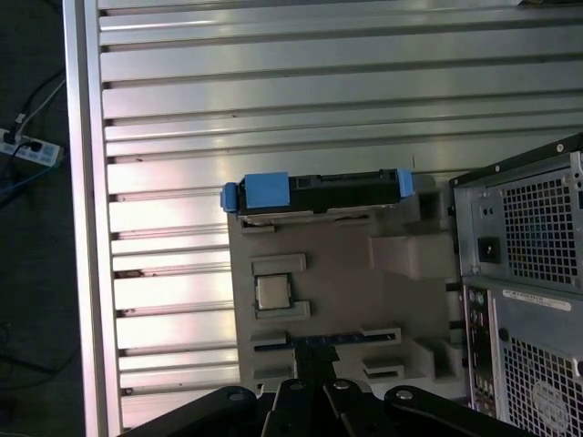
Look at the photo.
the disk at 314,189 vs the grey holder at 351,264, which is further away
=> The grey holder
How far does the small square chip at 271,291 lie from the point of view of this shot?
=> 35.6 cm
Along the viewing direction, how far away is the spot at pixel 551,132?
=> 38.6 cm
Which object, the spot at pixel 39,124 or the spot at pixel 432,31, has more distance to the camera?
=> The spot at pixel 39,124
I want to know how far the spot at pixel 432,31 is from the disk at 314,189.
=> 28.8 cm
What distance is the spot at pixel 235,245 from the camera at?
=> 36.6 cm
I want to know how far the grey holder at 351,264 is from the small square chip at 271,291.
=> 8.5 cm
